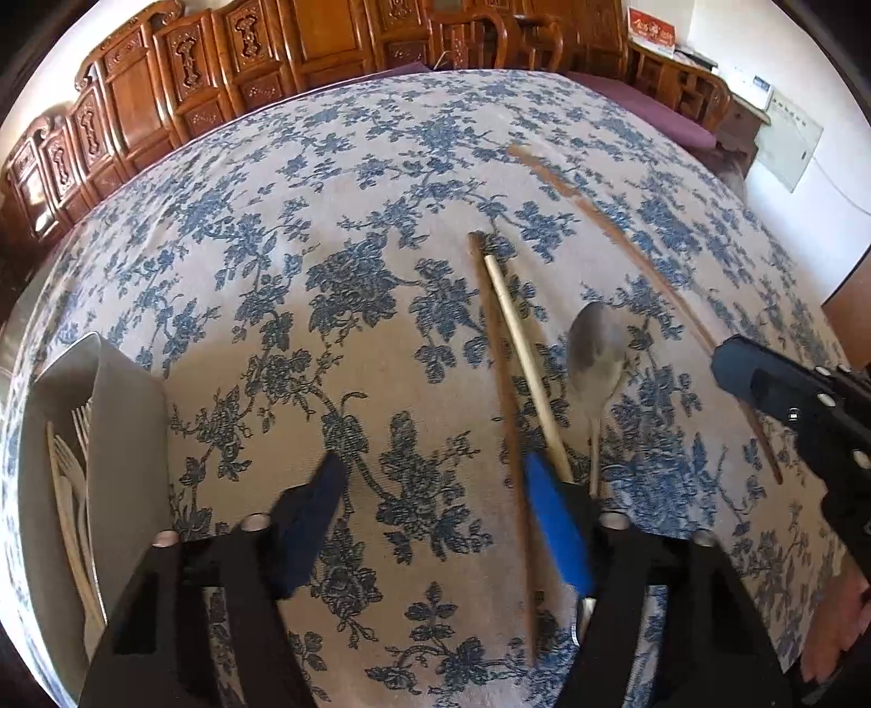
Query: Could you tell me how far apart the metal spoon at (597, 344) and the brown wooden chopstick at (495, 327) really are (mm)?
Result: 50
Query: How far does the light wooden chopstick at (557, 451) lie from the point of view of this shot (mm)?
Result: 122
